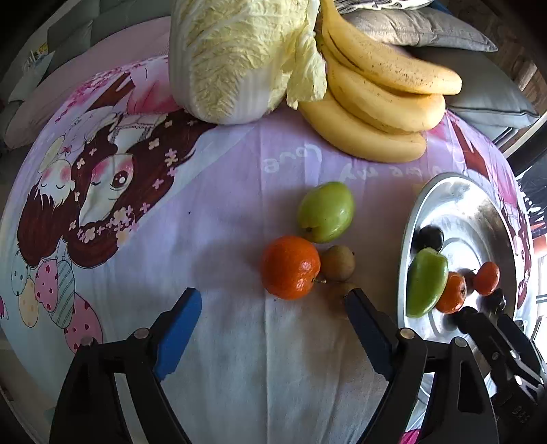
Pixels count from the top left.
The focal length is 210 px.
Q1. checking depth order, the green jujube seen at (324, 211) or the cartoon-print cloth seen at (205, 205) nearer the camera? Return JSON.
A1. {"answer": "green jujube"}

Q2. Which is the more faraway one, the napa cabbage seen at (240, 57) or the surface at (262, 326)? Return JSON.
A2. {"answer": "surface at (262, 326)"}

Q3. How far back from the lens is the surface at (151, 214) in centimetres? Return JSON.
A3. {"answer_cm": 15.0}

Q4. Depth reading at the orange mandarin seen at (291, 267) in centimetres? Return JSON.
A4. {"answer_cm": 11.7}

Q5. How far are the green jujube seen at (324, 211) and the surface at (376, 401) from each other in centimetres? Return JSON.
A5. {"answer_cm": 15.9}

Q6. Check: the surface at (148, 193) nearer than 10 cm to camera? Return JSON.
A6. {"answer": false}

Q7. Quick one: depth of the surface at (363, 376) in centimetres? Return JSON.
A7. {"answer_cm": 12.2}

